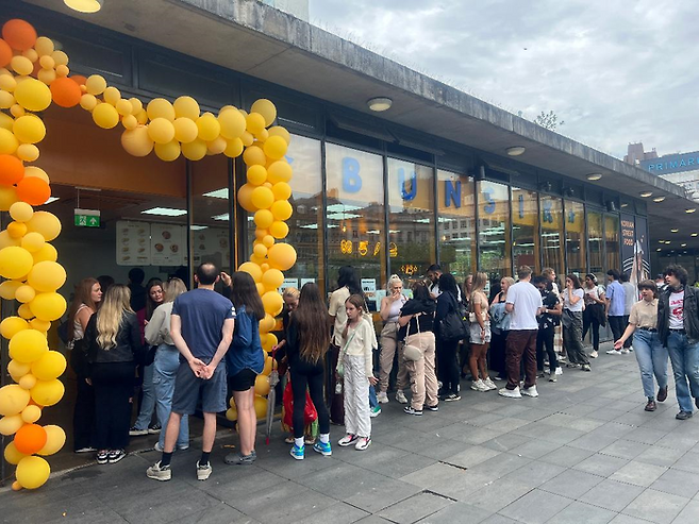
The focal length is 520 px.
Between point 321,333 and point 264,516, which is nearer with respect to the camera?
point 264,516

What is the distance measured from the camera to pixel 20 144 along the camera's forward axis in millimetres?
3945

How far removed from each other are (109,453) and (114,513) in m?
1.20

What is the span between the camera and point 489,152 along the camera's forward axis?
383 inches

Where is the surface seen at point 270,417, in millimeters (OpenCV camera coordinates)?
(-815, 1608, 5331)

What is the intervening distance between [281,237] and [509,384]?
3.88 m

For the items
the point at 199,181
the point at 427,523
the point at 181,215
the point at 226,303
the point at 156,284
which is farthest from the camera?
the point at 181,215

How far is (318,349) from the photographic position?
15.7 feet

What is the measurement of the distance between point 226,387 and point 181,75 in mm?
3290

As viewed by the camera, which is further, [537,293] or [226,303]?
[537,293]

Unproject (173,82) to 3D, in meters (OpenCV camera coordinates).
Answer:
(-1.84, -1.88, 5.39)

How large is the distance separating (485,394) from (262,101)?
4932 mm

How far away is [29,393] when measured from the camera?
3.91 meters

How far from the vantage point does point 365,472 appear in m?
4.41

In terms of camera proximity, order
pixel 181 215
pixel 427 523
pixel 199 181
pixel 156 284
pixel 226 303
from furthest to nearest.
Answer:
pixel 181 215 > pixel 199 181 > pixel 156 284 > pixel 226 303 > pixel 427 523

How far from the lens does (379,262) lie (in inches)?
304

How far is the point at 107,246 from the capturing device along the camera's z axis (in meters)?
11.0

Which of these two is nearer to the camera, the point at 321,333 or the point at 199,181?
the point at 321,333

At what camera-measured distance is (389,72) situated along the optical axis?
20.3 ft

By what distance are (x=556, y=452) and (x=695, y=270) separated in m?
40.0

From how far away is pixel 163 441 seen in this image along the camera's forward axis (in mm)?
5010

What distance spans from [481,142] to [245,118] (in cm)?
513

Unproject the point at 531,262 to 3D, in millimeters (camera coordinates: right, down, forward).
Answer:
(3925, 0, 11113)
